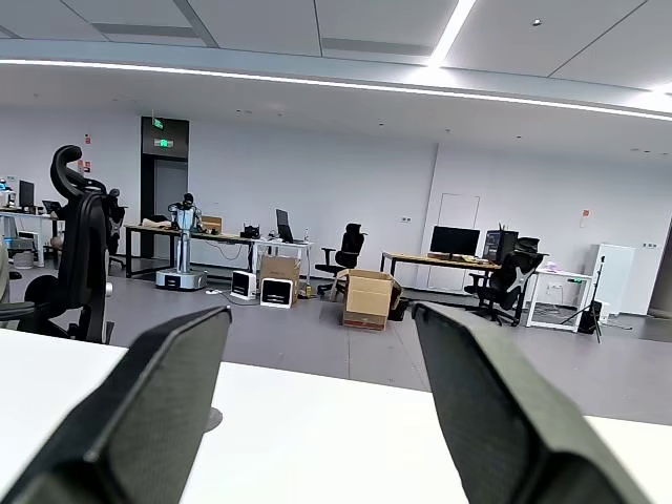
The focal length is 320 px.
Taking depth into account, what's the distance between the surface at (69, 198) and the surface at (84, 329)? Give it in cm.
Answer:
~45.2 cm.
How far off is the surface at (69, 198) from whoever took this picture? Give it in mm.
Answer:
~1061 mm.
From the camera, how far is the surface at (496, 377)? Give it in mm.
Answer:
~61 mm.
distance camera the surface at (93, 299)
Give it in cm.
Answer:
~113.3 cm.
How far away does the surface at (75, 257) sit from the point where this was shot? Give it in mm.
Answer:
~1068 mm.
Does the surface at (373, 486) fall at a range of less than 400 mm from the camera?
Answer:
Yes.
